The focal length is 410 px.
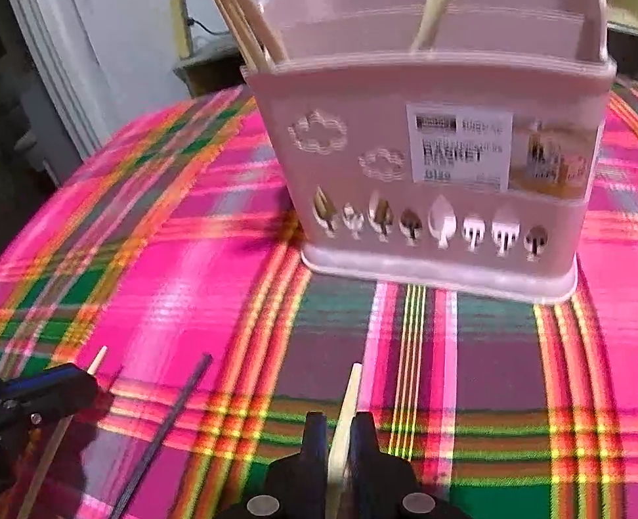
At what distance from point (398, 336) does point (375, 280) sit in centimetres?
3.7

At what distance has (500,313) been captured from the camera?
0.547ft

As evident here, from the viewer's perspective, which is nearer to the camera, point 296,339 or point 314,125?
point 314,125

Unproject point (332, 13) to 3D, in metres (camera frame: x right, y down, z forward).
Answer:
(0.006, -0.140, 0.197)

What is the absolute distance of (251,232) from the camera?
256mm

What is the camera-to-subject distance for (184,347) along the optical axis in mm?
195

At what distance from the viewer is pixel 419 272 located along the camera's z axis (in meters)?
0.189

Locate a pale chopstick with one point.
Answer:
[342, 442]

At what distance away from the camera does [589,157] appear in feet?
0.392

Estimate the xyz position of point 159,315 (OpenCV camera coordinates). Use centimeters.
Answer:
(-9.2, 2.9, 21.8)

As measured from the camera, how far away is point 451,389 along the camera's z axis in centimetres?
14.6

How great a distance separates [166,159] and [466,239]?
0.341 m

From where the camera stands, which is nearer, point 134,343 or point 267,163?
point 134,343

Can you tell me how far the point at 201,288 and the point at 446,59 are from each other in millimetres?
175

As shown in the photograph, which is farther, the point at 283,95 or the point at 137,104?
the point at 137,104

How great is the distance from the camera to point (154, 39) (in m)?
1.056

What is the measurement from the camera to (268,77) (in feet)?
0.495

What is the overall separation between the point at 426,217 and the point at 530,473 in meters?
0.111
